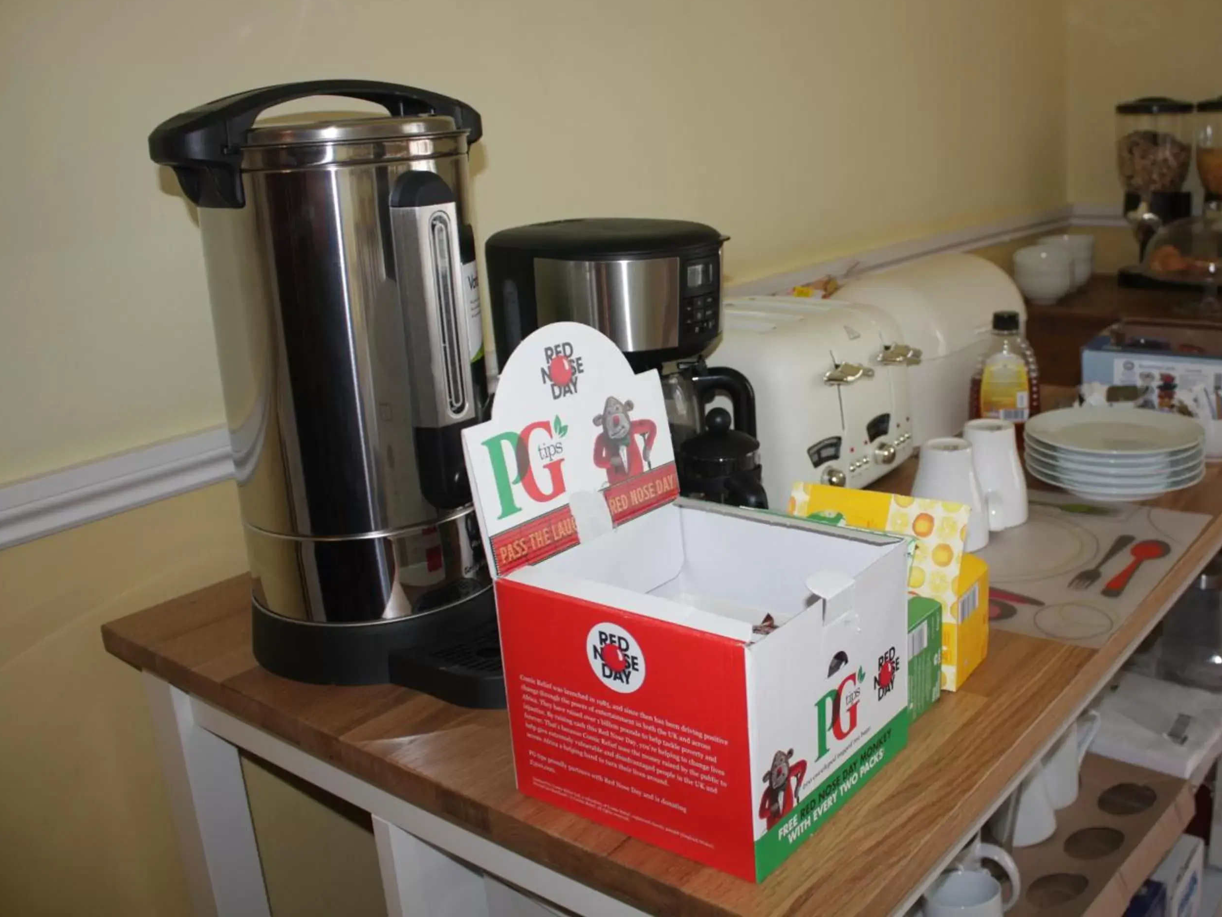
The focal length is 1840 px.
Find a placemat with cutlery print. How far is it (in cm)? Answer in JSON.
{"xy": [1080, 565], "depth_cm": 187.8}
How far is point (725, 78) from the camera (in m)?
2.42
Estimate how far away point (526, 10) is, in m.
2.09
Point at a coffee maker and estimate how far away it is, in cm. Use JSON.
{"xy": [347, 375], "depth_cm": 156.7}
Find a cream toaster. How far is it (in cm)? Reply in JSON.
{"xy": [820, 388], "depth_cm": 195.9}
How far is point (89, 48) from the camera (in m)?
1.70
